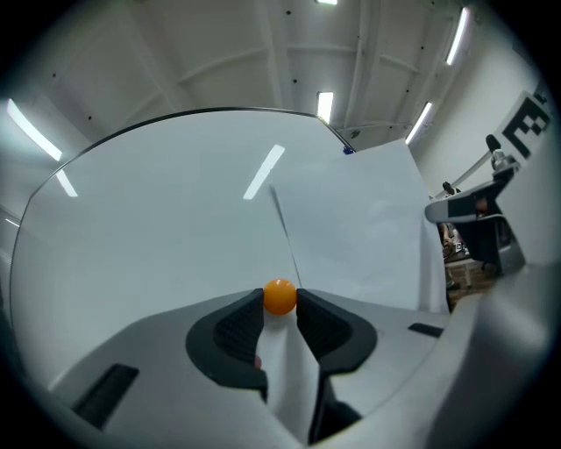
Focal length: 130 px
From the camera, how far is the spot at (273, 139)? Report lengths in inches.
9.1 in
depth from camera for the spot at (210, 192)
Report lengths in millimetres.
148 mm
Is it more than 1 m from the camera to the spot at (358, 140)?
yes
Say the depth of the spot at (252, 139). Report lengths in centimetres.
21.6 cm
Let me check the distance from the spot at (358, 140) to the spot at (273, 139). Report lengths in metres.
3.928 m
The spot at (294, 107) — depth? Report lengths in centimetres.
194.5 cm
